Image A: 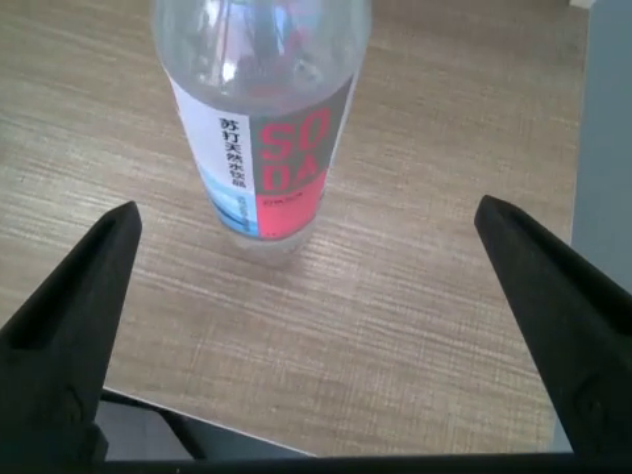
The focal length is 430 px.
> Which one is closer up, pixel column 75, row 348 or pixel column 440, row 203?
pixel column 75, row 348
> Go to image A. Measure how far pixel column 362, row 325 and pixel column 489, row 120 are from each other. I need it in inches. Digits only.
6.3
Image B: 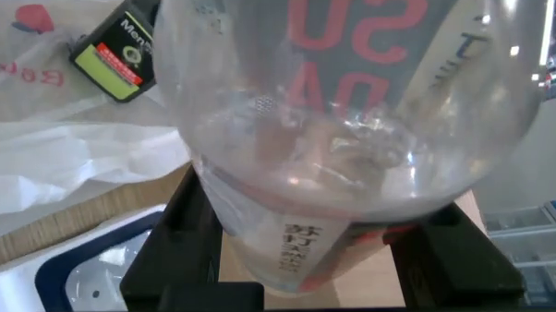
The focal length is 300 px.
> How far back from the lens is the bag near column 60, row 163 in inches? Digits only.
7.3
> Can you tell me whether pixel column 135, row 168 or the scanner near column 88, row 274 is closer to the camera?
scanner near column 88, row 274
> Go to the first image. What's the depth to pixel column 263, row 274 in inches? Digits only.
9.5
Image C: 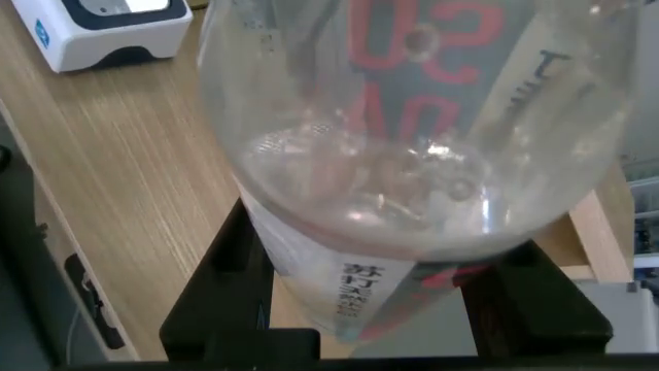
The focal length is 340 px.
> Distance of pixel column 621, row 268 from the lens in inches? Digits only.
12.2
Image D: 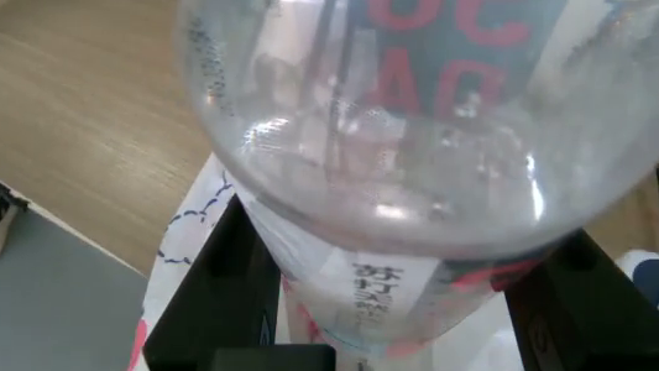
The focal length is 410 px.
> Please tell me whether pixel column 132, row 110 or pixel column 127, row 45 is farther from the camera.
pixel column 127, row 45
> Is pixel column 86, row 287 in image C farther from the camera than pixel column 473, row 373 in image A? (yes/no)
Yes.
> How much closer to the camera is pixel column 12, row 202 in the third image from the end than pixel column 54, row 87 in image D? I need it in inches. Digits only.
10.3
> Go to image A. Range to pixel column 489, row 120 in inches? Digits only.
11.4
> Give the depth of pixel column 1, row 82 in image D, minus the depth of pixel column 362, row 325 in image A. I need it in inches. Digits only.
7.9
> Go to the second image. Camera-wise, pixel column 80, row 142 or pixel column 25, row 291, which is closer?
pixel column 25, row 291
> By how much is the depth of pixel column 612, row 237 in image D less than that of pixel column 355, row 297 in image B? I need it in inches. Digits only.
11.5
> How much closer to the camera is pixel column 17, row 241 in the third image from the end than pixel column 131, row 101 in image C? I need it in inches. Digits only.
4.6
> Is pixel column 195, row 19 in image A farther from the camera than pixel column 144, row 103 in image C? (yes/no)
No.
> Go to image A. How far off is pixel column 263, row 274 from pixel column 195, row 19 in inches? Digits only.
6.5
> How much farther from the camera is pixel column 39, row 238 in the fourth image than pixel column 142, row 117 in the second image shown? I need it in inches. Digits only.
36.4
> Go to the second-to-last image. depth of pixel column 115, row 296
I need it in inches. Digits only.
10.6
